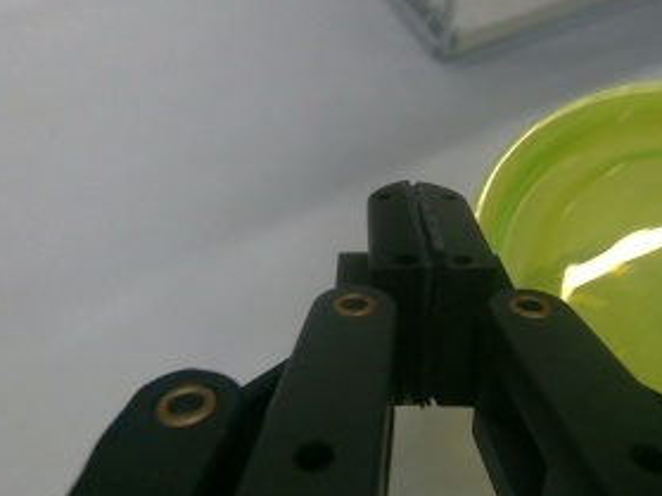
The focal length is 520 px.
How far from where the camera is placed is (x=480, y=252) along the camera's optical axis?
0.090 m

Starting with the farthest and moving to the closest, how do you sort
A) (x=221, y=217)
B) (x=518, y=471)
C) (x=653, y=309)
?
(x=221, y=217) > (x=653, y=309) > (x=518, y=471)

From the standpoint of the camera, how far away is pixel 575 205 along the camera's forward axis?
0.163 meters

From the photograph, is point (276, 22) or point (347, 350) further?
point (276, 22)

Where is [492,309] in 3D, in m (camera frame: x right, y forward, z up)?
(0.024, 0.076, -0.009)

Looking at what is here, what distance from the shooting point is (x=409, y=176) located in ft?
0.628

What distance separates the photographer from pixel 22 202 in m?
0.204

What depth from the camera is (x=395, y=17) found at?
23.3 cm

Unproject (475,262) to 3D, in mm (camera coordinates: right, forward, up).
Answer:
(25, 87, -2)

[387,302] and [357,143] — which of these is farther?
[357,143]

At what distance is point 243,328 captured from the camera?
0.556 feet

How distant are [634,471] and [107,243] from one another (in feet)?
0.594

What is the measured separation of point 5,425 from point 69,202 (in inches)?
3.14

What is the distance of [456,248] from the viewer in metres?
0.091

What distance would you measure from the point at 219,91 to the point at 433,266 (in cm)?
16.4

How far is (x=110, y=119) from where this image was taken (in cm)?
22.0

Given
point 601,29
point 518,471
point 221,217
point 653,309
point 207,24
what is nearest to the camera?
point 518,471

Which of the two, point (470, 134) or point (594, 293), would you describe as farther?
point (470, 134)

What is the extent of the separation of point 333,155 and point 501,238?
0.074 meters

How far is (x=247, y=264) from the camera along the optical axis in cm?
18.0

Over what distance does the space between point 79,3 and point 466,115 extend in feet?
0.647

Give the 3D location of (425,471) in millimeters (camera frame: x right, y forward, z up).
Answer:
(27, 144, -63)

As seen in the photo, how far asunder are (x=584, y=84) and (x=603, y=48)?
0.97 inches
